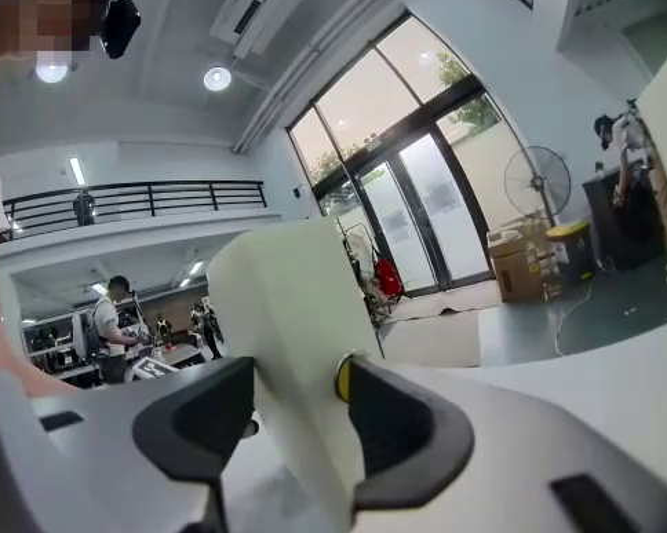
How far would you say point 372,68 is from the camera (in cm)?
277.3

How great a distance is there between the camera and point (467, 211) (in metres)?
2.704

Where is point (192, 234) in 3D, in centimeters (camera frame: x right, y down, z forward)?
(-248.0, -54.6, 310.9)

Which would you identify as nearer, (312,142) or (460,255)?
(460,255)

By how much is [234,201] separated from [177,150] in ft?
5.884

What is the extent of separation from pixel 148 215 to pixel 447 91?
524.0 cm

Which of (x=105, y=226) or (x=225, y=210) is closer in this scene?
(x=105, y=226)

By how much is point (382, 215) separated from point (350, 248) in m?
0.856

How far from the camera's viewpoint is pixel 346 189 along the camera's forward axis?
147.28 inches

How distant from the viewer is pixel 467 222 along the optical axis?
273.9 cm

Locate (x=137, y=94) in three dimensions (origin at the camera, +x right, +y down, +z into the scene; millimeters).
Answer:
(-3966, -3648, 2291)

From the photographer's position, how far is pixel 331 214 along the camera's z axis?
4.092 metres

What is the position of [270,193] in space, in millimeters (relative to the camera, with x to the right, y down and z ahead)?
(-1472, -1757, 4616)

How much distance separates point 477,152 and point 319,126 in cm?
295.0

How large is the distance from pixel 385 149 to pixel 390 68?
1.455 metres

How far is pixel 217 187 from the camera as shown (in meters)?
3.818

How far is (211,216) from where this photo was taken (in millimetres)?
3376

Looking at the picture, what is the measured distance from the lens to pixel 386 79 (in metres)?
2.720

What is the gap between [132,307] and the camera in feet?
7.602

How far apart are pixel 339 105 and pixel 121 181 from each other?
439.0 cm
